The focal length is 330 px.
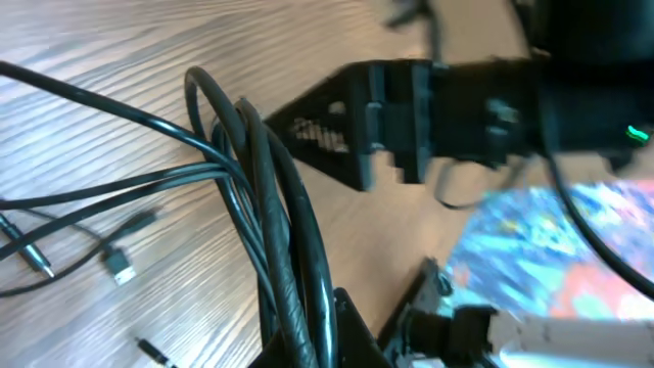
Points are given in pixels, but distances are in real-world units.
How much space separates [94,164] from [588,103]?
1.104ft

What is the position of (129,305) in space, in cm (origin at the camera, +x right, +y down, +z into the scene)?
(-16.7, 10.1, 27.7)

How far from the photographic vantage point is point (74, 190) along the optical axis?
0.258m

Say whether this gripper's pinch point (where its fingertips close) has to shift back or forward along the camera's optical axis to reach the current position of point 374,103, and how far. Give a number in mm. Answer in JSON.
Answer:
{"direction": "forward", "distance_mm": 73}

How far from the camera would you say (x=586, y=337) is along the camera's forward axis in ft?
1.094

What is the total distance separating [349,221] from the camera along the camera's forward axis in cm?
49.2

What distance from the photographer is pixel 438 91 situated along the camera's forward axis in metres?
0.185

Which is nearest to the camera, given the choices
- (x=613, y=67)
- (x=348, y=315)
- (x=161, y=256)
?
(x=348, y=315)

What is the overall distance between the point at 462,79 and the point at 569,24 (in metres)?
0.051

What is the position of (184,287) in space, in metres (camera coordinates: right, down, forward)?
(-0.135, 0.097, 0.311)

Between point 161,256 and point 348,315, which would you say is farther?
point 161,256

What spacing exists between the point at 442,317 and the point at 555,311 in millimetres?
794

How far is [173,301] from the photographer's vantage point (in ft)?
0.992

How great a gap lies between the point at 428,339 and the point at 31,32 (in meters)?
0.537

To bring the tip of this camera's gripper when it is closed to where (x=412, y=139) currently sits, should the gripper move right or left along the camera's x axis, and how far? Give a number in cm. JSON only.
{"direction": "right", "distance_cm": 4.4}

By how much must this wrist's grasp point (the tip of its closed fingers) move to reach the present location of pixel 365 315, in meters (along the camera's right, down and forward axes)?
(0.057, 0.162, 0.401)

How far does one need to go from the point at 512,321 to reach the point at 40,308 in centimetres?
46.3

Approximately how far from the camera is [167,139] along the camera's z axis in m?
0.312

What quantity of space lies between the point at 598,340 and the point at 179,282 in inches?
16.20

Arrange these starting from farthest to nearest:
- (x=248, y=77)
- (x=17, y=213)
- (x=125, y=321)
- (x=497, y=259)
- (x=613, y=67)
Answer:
(x=497, y=259)
(x=248, y=77)
(x=125, y=321)
(x=17, y=213)
(x=613, y=67)

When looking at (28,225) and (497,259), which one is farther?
(497,259)

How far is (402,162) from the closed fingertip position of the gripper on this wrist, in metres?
0.102

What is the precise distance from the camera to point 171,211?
309 mm

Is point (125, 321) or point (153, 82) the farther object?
point (153, 82)

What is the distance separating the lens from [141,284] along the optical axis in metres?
0.285

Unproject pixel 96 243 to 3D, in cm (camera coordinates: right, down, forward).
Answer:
(-18.6, 4.7, 26.4)

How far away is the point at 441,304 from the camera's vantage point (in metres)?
0.615
